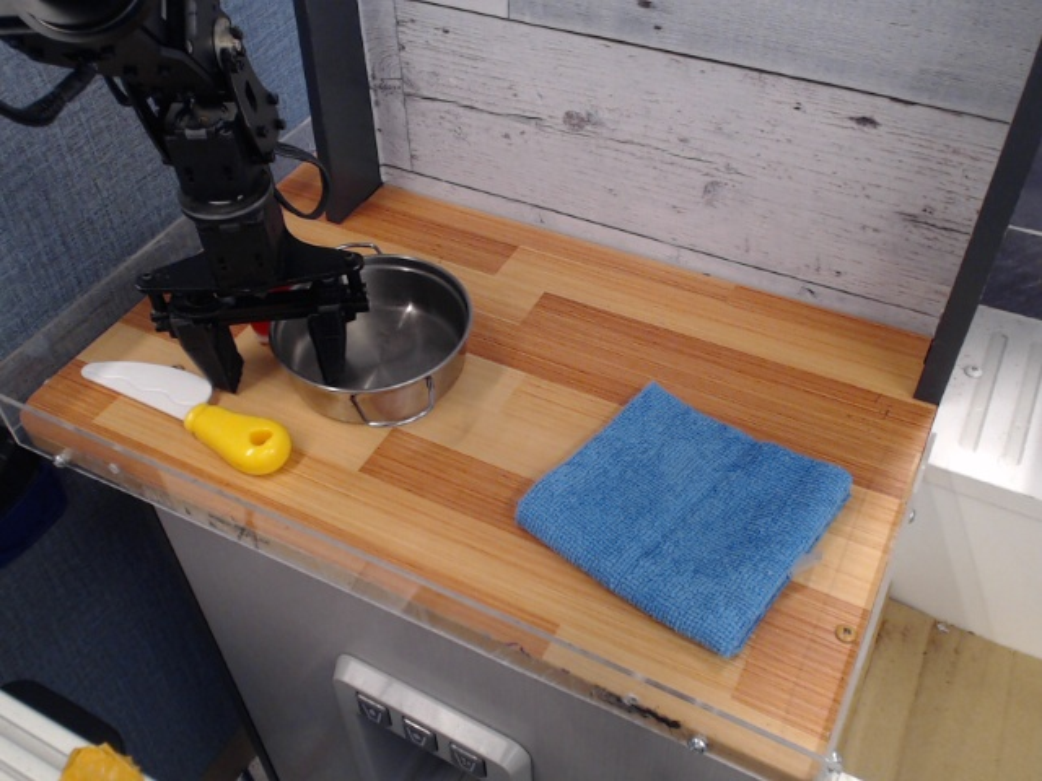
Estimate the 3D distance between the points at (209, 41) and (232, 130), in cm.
4.3
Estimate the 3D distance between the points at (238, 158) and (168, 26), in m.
0.07
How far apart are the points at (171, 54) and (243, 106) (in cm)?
5.0
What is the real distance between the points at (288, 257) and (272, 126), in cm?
6.4
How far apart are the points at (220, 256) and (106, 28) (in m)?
0.14
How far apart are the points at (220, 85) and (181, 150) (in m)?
0.04
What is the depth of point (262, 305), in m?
0.47
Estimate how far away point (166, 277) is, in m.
0.46
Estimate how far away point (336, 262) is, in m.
0.46
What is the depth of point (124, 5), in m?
0.30
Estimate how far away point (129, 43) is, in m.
0.32
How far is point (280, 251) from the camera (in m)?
0.46
